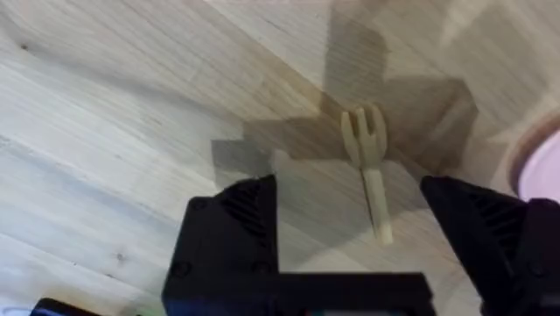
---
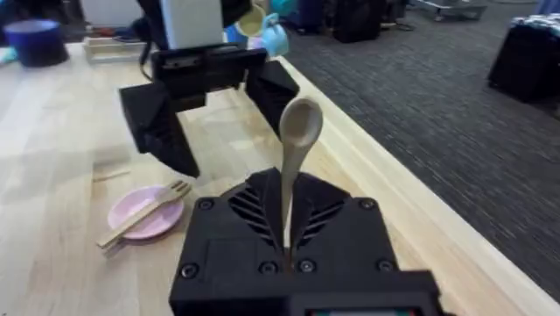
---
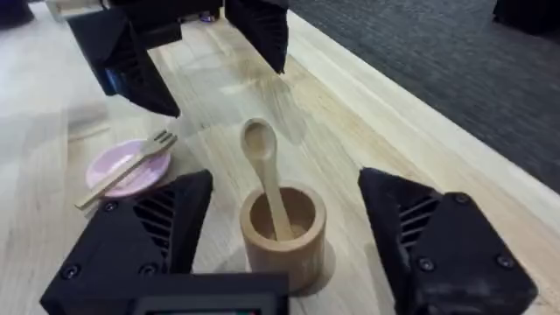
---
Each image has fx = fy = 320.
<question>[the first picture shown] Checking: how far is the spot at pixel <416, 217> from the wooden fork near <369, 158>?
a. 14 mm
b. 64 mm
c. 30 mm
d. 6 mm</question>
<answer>b</answer>
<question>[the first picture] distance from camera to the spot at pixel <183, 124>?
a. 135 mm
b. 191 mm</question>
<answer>b</answer>
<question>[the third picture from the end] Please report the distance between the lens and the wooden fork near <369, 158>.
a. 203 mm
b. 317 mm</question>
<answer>a</answer>
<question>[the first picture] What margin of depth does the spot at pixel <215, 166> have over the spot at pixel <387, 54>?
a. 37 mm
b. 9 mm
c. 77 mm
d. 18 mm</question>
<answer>a</answer>
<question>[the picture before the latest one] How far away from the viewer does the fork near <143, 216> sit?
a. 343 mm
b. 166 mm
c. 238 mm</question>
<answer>a</answer>
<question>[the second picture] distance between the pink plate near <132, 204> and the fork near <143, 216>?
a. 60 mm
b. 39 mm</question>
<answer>b</answer>
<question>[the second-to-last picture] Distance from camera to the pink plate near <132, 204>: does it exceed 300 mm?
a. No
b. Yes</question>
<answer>b</answer>
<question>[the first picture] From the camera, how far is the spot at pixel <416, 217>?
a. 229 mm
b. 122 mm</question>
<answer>a</answer>
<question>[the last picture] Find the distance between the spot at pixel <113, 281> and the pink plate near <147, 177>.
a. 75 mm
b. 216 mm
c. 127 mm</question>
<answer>b</answer>
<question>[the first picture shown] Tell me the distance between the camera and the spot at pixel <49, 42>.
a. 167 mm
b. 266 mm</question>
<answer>a</answer>
